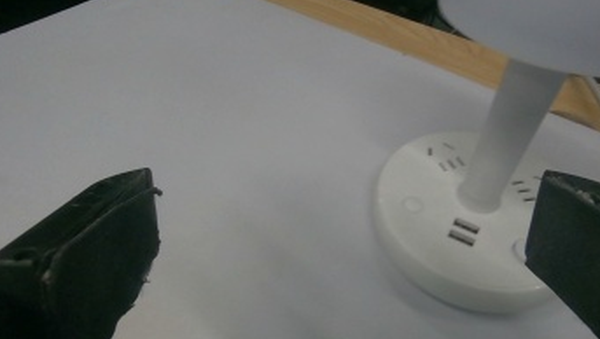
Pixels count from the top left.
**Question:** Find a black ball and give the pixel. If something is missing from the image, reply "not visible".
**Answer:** not visible

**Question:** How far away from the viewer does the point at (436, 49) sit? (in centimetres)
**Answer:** approximately 40.9 centimeters

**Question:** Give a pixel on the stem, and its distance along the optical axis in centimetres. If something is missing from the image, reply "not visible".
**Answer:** (509, 137), 17.3 centimeters

